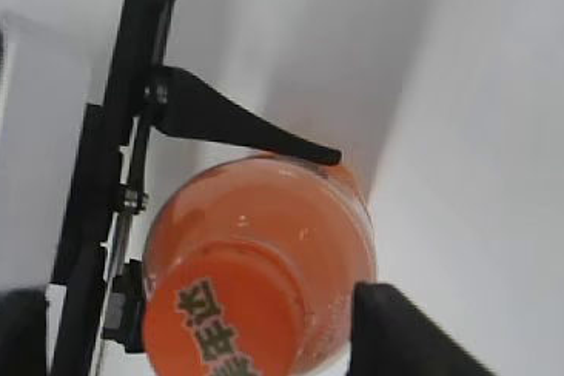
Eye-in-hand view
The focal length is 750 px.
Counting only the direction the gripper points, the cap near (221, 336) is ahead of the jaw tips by 0.6in.
